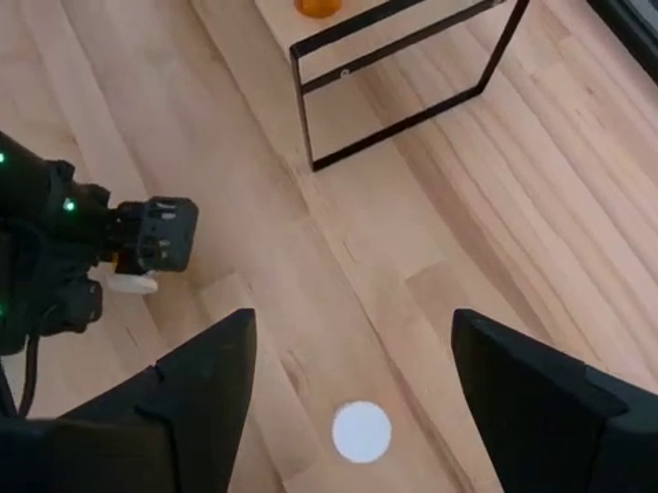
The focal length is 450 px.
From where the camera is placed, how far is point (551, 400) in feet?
0.23

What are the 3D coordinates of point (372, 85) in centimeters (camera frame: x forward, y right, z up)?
(48.4, 4.6, 17.4)

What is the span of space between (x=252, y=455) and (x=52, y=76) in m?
0.47

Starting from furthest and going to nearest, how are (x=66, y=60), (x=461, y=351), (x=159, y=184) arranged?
(x=66, y=60)
(x=159, y=184)
(x=461, y=351)

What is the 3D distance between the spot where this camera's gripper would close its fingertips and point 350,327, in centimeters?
31.8

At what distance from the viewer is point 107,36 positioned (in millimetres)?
509

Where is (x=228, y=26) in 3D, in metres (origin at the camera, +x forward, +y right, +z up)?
(0.507, -0.115, 0.251)

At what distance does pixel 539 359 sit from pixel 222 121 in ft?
1.49

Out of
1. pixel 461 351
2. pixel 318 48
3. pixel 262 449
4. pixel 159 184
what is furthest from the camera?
pixel 159 184

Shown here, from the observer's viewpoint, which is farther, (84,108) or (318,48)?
(84,108)

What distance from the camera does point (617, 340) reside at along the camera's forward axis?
414 mm

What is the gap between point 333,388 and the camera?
0.41 meters

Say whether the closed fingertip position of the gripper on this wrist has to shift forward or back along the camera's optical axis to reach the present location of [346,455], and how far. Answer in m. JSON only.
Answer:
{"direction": "forward", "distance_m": 0.222}

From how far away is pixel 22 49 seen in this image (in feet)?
1.67

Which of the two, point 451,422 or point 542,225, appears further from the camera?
point 542,225

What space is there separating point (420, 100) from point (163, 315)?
344mm

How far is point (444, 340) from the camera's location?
41.7 cm

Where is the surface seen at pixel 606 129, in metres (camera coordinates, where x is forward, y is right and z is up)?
(0.465, 0.286, 0.121)

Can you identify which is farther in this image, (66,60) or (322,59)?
(66,60)

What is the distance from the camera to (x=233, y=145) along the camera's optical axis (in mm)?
471

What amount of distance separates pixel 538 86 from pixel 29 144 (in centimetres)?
55.3

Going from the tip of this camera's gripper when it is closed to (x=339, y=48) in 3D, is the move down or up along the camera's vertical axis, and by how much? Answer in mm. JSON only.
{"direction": "up", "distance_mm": 153}

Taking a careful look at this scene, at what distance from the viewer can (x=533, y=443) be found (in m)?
0.07

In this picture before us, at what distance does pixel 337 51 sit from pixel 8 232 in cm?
22.9

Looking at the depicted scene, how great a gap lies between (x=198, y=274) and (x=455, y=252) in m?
0.25

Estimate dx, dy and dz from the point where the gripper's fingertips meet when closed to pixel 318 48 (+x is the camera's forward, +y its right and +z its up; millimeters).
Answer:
(182, -15, 149)

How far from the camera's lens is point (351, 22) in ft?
0.96
